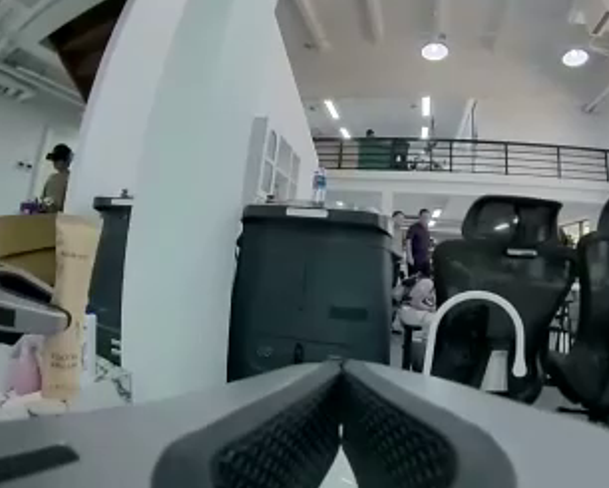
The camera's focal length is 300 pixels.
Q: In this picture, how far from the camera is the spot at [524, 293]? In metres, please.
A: 0.82 m
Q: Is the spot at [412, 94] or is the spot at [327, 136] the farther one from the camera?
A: The spot at [327, 136]
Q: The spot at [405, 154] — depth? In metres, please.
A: 6.06 m
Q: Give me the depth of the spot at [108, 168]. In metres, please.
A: 1.41 m
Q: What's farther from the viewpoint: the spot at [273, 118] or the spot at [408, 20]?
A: The spot at [408, 20]
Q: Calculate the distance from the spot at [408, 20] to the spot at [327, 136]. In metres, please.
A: 3.13 m
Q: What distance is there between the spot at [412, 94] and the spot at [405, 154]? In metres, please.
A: 1.29 m
